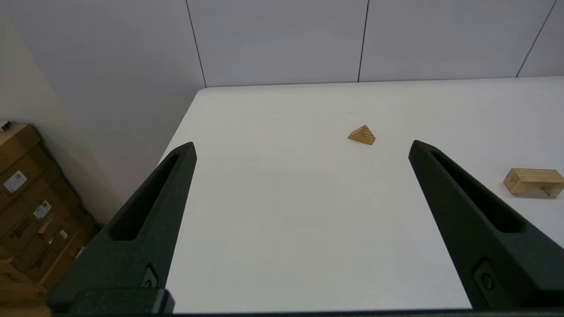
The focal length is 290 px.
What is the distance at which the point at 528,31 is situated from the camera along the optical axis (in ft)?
2.127

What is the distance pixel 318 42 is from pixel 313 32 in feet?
0.083

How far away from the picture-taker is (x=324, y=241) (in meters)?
0.373

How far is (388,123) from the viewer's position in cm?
57.9

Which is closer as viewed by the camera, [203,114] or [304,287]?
[304,287]

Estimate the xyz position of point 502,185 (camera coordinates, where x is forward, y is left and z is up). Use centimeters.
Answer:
(44.0, -33.9, -3.6)

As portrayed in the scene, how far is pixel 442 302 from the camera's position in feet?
1.016

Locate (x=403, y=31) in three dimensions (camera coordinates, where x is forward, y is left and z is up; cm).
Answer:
(64.7, -26.9, 29.9)

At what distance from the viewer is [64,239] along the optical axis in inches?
38.03

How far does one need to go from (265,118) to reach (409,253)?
38.2 centimetres

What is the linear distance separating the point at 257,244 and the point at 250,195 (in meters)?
0.091

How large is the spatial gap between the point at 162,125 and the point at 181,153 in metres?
0.768

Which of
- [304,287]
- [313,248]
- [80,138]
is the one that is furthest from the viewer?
[80,138]

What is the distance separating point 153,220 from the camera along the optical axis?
79 millimetres

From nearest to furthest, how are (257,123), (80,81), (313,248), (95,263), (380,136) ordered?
(95,263), (313,248), (380,136), (257,123), (80,81)

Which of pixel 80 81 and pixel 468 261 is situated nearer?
pixel 468 261

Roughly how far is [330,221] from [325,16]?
0.464m

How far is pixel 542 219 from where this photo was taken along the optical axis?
0.390 metres

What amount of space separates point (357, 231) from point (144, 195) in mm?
336

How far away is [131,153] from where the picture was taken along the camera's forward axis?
87.1 cm

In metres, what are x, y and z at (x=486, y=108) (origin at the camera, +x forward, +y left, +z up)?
(0.613, -0.435, 0.116)

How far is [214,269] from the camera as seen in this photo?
34.7 cm

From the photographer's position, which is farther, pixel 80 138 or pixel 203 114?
pixel 80 138
